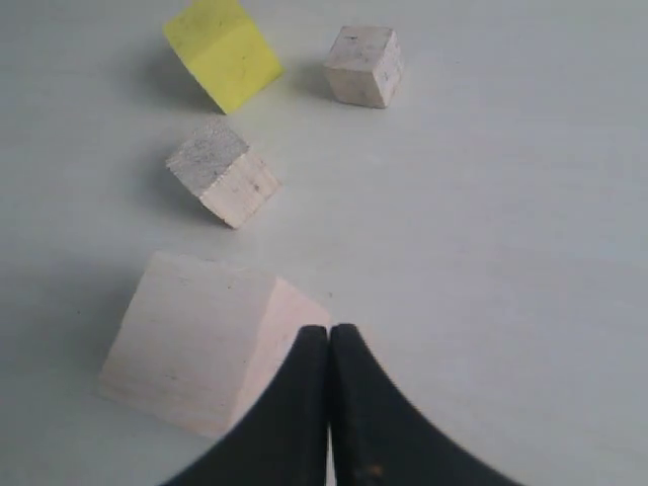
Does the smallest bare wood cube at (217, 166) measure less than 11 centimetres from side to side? Yep.
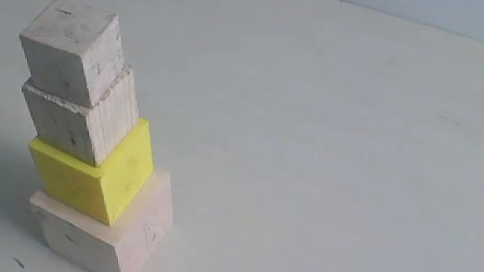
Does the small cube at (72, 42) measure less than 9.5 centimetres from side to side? Yep.
